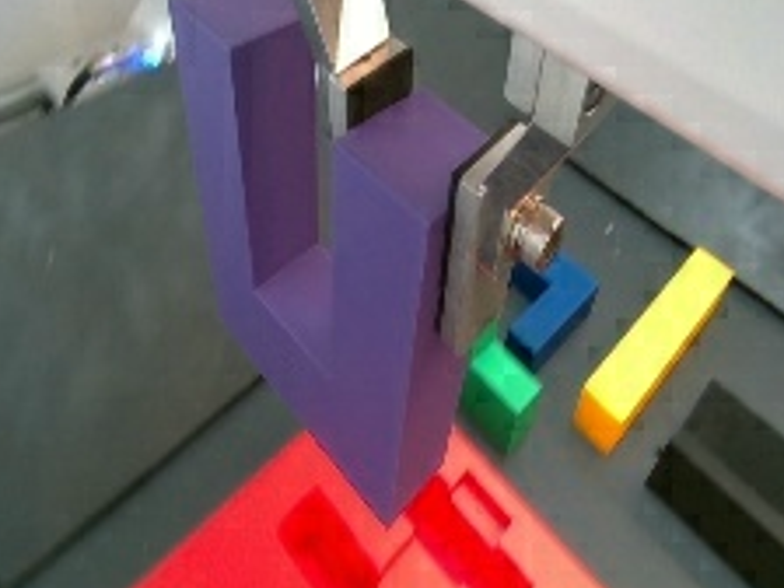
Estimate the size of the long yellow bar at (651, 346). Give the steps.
Real span ≈ 20.0 cm
Endpoints: (585, 434), (716, 260)
Span in pixels = √((716 − 585)² + (434 − 260)²) = 218 px
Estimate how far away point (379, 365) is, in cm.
15.2
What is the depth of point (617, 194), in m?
0.621
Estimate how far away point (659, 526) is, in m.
0.427
